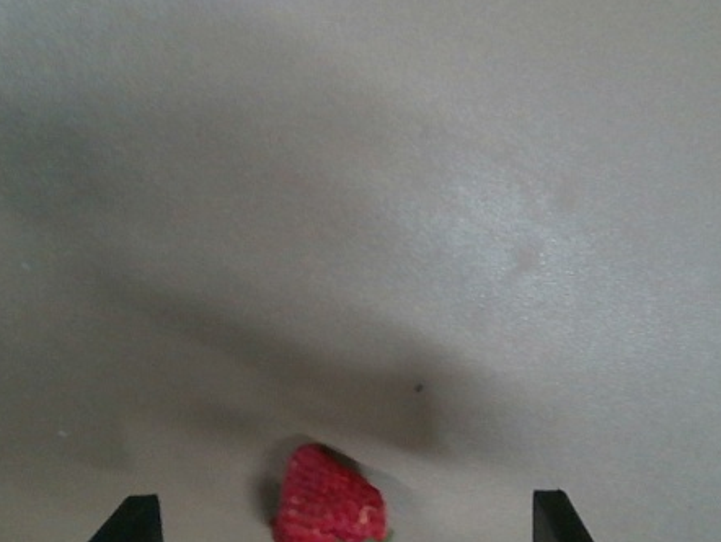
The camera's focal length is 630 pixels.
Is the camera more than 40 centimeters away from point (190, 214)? No
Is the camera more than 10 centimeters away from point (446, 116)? Yes
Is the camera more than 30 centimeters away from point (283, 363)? No
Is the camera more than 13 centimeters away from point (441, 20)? Yes
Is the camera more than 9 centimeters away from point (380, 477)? Yes
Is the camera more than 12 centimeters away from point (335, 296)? Yes
